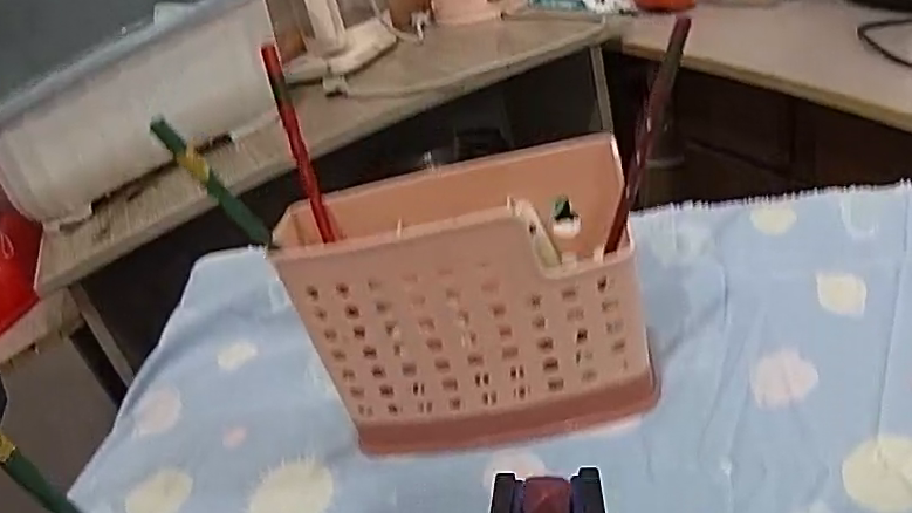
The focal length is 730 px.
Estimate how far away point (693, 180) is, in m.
1.150
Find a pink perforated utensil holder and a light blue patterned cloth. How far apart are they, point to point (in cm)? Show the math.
Pink perforated utensil holder: pixel (450, 337), depth ≈ 37.8 cm
Light blue patterned cloth: pixel (898, 453), depth ≈ 34.3 cm
Difference across the image ≈ 24.1 cm
Depth difference = 37.8 − 34.3 = 3.5 cm
Distance = √(difference across the image² + depth difference²) = √(24.1² + 3.5²) = 24.4 cm
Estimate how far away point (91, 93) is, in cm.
66.6
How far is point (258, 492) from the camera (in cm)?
41.8
